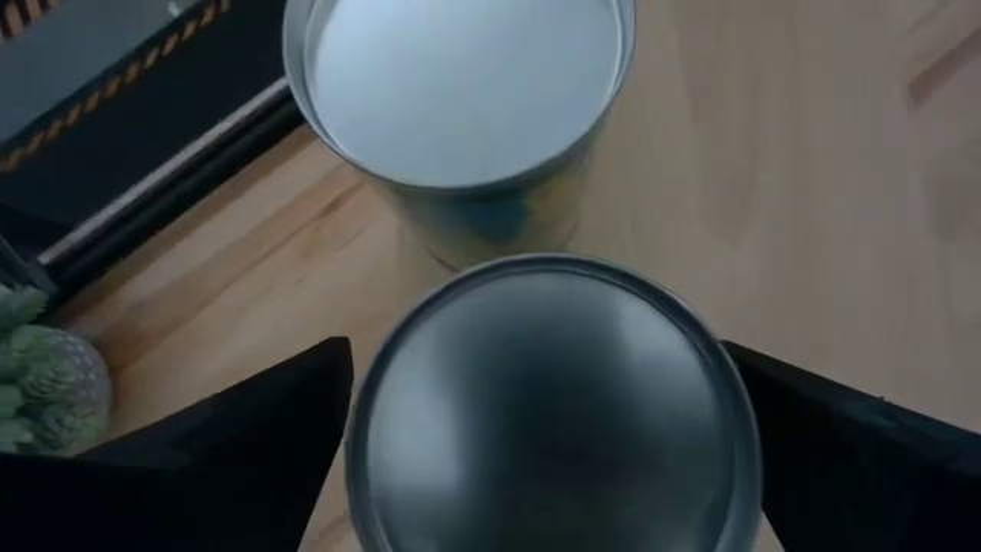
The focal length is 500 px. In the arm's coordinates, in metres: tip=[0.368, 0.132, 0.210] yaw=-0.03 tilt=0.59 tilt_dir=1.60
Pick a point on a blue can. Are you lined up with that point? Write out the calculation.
Blue can: pixel (552, 405)
Where the gripper would land: (539, 367)
Gap right in the picture ≈ 0.001 m
Gap up in the picture ≈ -0.008 m
Picture right, in the arm's axes = (cos(yaw), sin(yaw)) = (cos(-0.03), sin(-0.03)) = (1.000, -0.030)
Picture up, in the arm's axes = (-sin(yaw), cos(yaw)) = (0.030, 1.000)
Move = gap right × picture right + gap up × picture up = 0.001 × (1.000, -0.030) + (-0.008) × (0.030, 1.000) = (0.001, -0.008) m
Target = tip + move = (0.368, 0.132) + (0.001, -0.008) = (0.369, 0.124) m
Distance to move = √(0.001² + (-0.008)²) = 0.008 m
Lined up (within 0.02 m)? 0.008 < 0.02, so yes
